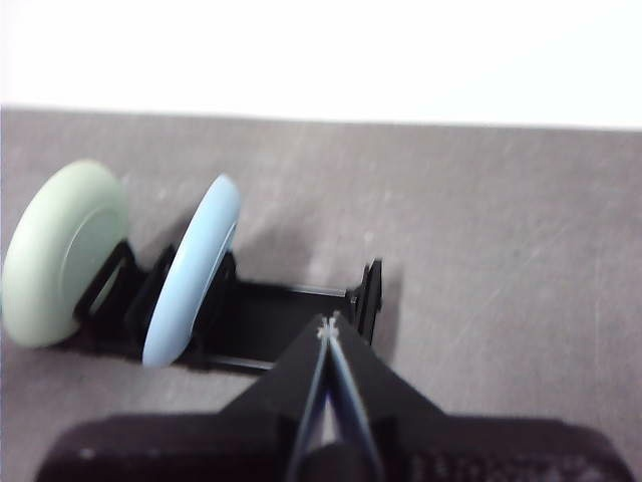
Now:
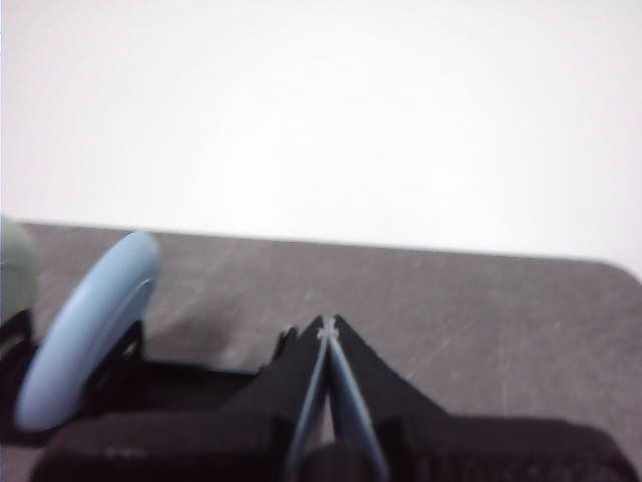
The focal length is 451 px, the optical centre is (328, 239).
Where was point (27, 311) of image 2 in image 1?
[126, 241]
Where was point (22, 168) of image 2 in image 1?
[79, 55]
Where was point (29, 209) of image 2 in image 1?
[96, 97]
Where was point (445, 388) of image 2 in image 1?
[533, 307]
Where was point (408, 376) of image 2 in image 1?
[495, 293]
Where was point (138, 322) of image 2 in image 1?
[229, 253]
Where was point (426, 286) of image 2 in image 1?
[517, 179]
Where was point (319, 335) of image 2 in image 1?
on the gripper
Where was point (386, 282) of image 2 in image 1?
[472, 175]
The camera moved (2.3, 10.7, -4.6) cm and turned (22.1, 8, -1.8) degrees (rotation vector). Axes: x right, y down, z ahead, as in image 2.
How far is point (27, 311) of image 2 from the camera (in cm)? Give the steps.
In image 1: (126, 241)
Lens distortion: small
With the camera's turn undone = (126, 241) rotated by (-22.1, -8, 1.8) degrees = (20, 424)
Shift in y = 424 - 311 = 113 px
Pixels from centre = 424 - 239 = 185 px
Depth = (focal length · move down - pixels from centre · move ahead) / shift = (451 · 10.7 - 185 · (-4.6)) / 113 = (4825.7 - (-851)) / 113 = 5676.7 / 113 = 50.2 cm
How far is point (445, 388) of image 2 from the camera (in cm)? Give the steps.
In image 1: (533, 307)
Lens distortion: small
With the camera's turn undone = (533, 307) rotated by (-22.1, -8, 1.8) degrees = (479, 503)
Shift in y = 503 - 388 = 115 px
Pixels from centre = 503 - 239 = 264 px
Depth = (focal length · move down - pixels from centre · move ahead) / shift = (451 · 10.7 - 264 · (-4.6)) / 115 = (4825.7 - (-1214.4)) / 115 = 6040.1 / 115 = 52.5 cm
